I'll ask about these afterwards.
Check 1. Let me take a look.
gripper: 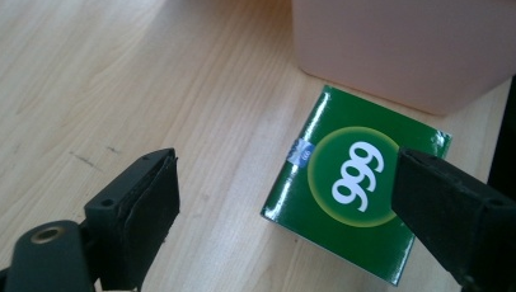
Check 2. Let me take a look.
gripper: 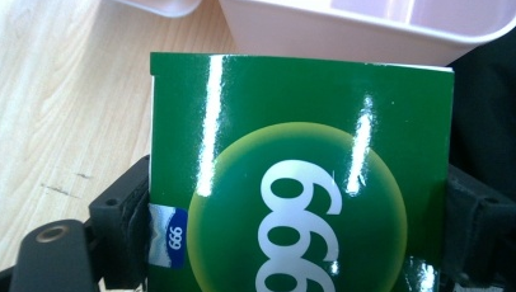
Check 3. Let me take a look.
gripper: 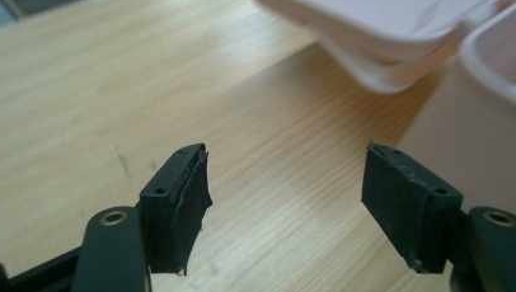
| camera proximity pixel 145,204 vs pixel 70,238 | pixel 145,204 |
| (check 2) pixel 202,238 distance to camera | 72 mm |
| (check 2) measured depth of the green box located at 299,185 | 71 mm |
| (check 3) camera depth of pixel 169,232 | 69 mm |
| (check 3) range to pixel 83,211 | 233 mm |
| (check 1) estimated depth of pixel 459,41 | 179 mm |
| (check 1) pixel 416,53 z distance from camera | 201 mm |
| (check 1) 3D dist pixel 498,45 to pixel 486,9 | 30 mm |
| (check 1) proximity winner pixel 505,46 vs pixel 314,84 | pixel 505,46 |
